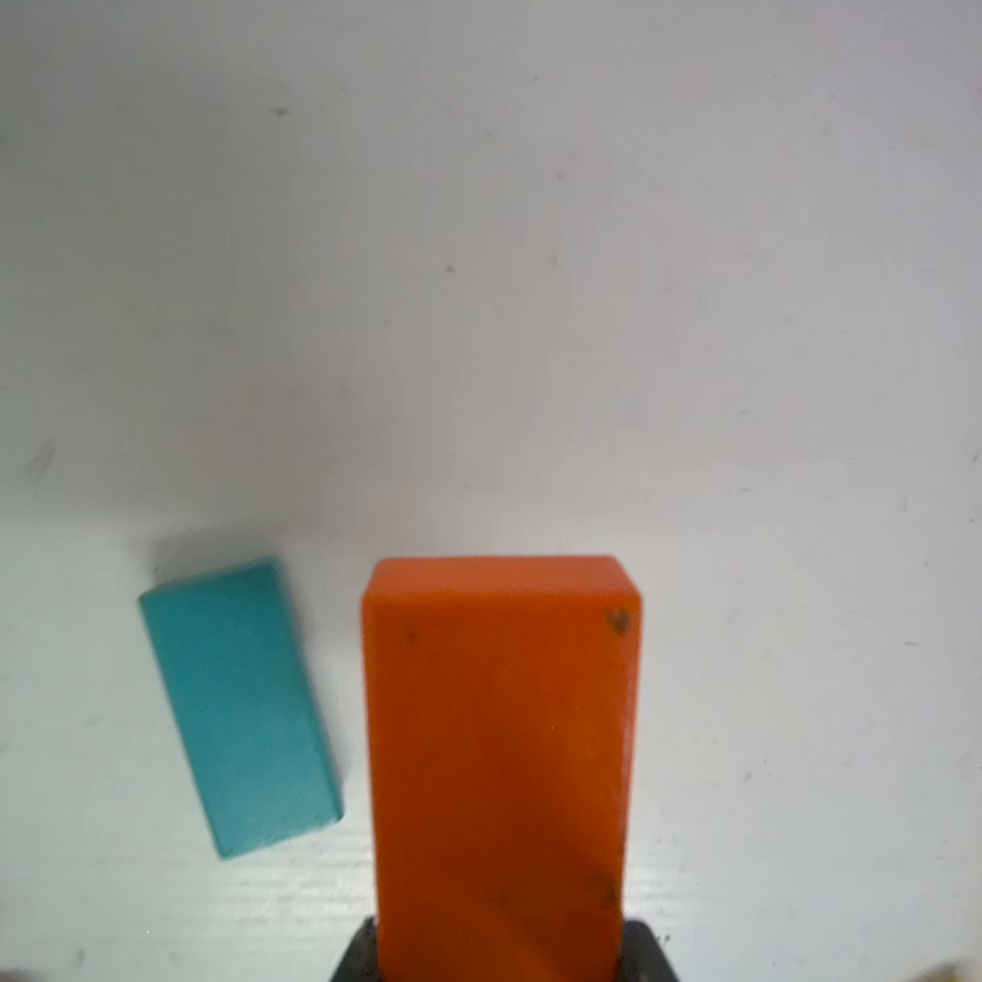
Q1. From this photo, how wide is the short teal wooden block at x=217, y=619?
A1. That'd be about 0.029 m.

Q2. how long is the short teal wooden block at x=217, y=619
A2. It measures roughly 0.059 m.

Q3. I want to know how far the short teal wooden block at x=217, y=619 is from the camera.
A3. Looks like 0.148 m.

